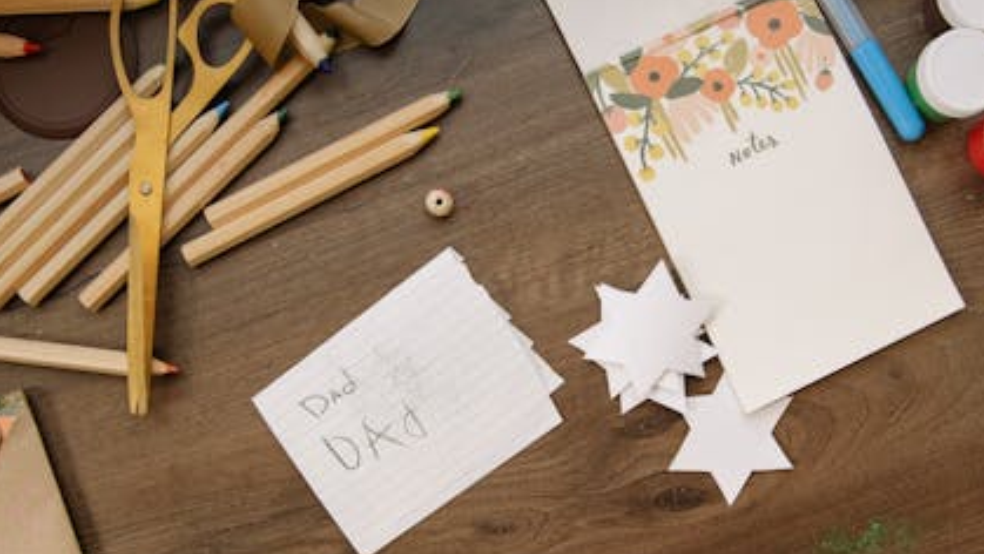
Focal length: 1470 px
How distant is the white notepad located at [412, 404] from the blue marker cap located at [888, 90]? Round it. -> Roughly 23 cm in a straight line.
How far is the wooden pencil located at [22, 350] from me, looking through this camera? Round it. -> Maybe 58 cm.
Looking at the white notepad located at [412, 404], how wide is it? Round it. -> Probably around 8 cm.
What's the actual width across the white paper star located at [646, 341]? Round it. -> Looks like 5 cm.
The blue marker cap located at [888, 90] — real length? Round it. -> It's 4 cm long.
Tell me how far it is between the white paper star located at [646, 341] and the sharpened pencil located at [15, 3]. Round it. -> 28 cm or so.
